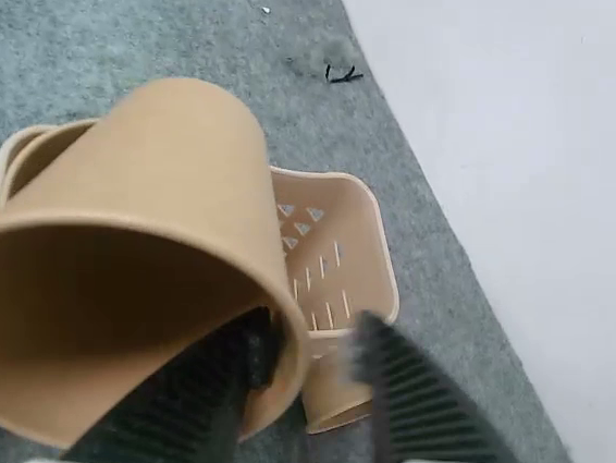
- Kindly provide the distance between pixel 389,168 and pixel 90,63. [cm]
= 26.4
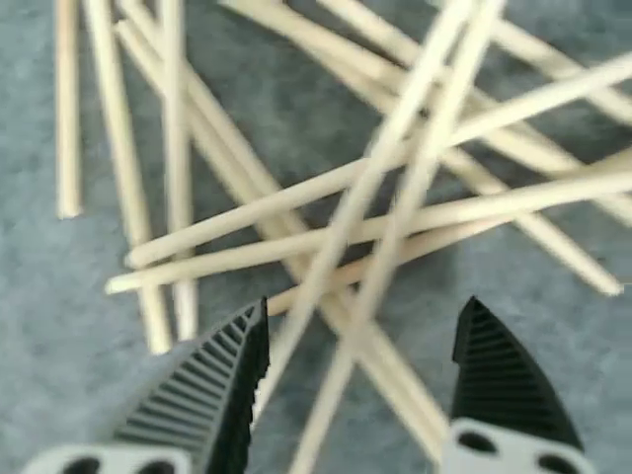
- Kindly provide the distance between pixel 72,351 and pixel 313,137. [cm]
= 11.6
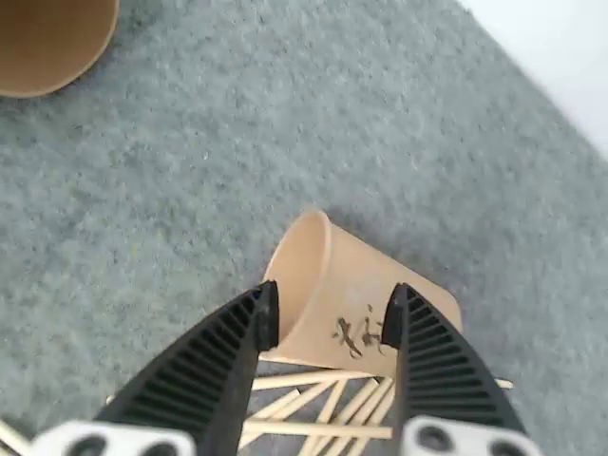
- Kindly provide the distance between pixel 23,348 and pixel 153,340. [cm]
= 6.0
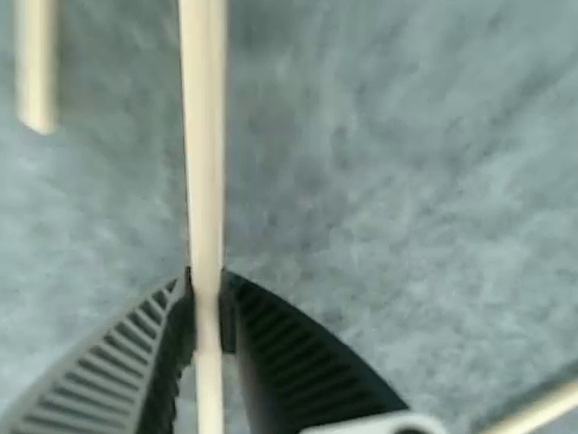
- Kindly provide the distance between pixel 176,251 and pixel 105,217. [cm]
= 2.1
